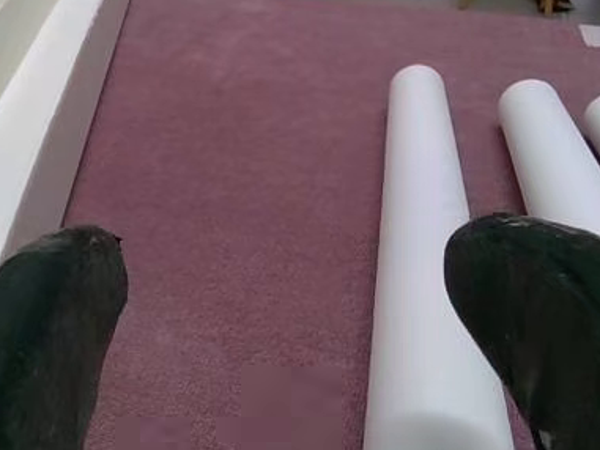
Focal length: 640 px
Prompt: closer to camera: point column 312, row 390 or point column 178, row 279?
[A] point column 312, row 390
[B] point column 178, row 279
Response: A

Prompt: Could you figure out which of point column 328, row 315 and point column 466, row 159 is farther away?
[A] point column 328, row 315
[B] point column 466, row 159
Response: B

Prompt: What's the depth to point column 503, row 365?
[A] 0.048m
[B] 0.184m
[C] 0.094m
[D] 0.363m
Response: C

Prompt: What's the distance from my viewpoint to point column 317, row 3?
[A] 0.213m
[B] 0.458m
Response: B

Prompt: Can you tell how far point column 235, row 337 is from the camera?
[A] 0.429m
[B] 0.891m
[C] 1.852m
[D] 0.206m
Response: D

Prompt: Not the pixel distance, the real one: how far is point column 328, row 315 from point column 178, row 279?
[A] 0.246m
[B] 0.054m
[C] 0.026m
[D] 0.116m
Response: B

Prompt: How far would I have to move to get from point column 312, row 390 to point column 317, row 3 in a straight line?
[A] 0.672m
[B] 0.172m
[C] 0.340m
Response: C

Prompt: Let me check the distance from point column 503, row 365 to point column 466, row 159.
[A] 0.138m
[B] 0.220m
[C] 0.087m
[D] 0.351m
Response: B

